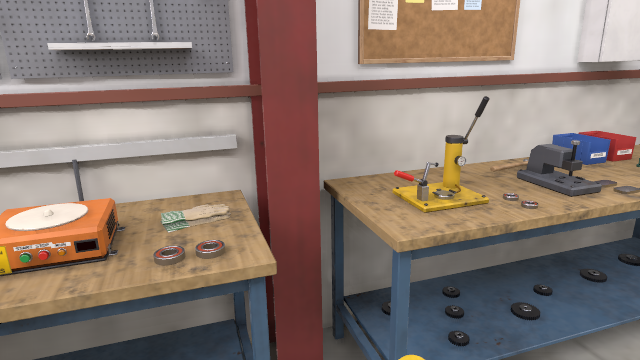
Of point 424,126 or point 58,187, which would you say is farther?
point 424,126

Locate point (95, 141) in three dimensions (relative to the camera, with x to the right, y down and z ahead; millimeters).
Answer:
(-926, -159, 1714)

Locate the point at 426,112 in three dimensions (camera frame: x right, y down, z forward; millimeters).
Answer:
(556, -352, 2170)

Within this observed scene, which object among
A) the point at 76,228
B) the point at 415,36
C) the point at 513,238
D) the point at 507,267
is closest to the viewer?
the point at 76,228

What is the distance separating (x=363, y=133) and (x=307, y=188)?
514mm

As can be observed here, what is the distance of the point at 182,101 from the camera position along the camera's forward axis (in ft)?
5.837

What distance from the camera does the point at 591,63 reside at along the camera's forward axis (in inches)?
95.69

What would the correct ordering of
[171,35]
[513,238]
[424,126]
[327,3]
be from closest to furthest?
[513,238] < [171,35] < [327,3] < [424,126]

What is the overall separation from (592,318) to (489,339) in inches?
22.07

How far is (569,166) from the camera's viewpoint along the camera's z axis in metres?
1.767

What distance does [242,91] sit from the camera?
5.964ft

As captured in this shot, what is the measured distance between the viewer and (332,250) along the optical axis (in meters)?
2.107

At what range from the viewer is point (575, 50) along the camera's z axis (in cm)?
236.9

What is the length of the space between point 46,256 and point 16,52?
846 millimetres

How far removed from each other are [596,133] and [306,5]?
1.959 m

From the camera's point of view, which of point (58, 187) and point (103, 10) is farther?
point (58, 187)

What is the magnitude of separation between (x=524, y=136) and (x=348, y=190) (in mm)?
1234

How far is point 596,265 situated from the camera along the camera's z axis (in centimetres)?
246.3

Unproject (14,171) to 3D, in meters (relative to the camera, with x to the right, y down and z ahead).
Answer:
(-1.214, -0.034, 1.651)

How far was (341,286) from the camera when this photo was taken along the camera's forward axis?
2145mm

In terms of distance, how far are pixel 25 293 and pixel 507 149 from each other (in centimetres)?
232.2

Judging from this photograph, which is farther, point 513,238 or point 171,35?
point 171,35

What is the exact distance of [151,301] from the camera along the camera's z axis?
119.1cm
